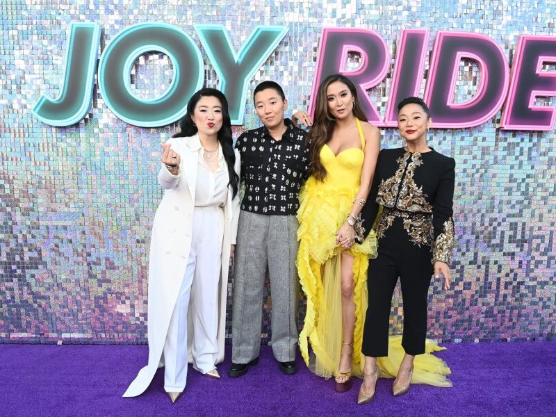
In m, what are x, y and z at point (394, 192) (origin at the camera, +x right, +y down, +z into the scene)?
(0.73, -0.10, 2.44)

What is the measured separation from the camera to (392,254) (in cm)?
247

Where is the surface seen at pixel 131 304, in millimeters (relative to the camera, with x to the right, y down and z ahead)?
(-1250, 824, 3369)

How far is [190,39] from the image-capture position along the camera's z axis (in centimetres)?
306

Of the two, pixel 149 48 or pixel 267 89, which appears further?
pixel 149 48

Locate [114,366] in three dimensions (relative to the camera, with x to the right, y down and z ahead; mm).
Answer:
(-1241, 1200, 2992)

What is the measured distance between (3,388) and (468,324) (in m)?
3.63

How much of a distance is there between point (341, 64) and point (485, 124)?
1304 millimetres

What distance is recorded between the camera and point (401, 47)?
310cm

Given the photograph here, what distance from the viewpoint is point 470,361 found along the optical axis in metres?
3.07

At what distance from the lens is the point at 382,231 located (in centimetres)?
252

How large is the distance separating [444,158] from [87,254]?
2.87m

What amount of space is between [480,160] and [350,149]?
4.69 ft

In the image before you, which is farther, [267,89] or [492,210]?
[492,210]

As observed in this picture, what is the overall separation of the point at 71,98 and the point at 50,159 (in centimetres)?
53

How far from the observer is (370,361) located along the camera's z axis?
8.43ft

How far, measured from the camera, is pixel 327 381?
2.77 metres

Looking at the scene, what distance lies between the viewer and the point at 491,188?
328 centimetres

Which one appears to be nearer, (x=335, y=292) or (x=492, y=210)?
(x=335, y=292)

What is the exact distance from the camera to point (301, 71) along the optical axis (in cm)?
317

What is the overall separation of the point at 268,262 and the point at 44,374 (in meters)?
1.83
